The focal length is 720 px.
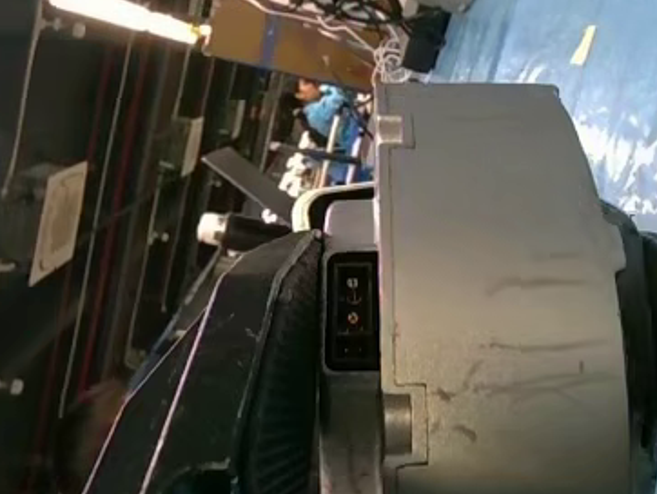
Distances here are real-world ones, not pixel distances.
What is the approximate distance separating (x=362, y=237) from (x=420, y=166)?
13 mm

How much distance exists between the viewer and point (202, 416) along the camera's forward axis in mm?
66

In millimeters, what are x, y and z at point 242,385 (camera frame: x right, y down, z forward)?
(-8, 12, 68)

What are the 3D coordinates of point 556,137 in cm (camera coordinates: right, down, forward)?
(3.0, -1.4, 9.1)

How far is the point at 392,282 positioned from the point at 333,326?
1.3 centimetres

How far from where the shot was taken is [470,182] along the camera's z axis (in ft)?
0.283

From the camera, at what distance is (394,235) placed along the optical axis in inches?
3.24

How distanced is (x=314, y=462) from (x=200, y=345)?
0.024 meters

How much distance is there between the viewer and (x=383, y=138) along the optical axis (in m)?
0.094

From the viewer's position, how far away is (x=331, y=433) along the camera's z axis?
8.6cm

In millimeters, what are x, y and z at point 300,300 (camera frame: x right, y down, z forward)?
(-3, 6, 83)

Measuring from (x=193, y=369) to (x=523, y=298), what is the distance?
35mm

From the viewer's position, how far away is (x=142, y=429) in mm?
68

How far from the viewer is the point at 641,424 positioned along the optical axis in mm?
83

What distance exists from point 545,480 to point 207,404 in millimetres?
34

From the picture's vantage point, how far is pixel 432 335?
2.98 inches

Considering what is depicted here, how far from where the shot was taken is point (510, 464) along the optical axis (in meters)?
0.072
